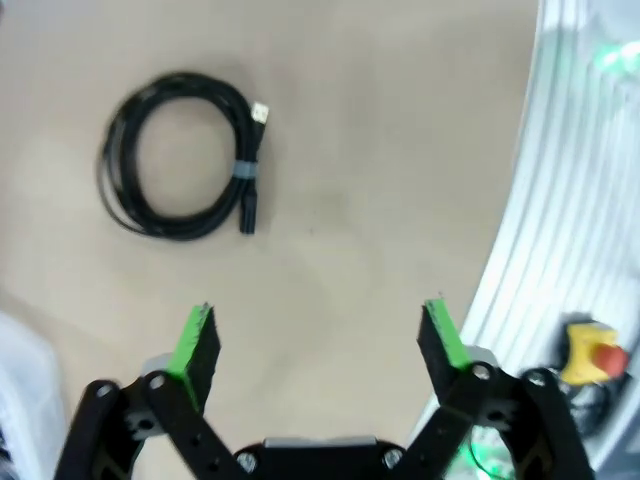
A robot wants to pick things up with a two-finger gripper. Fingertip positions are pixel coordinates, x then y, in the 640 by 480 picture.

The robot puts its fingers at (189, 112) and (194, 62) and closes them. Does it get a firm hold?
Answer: Yes

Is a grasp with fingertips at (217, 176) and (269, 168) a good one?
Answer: Yes

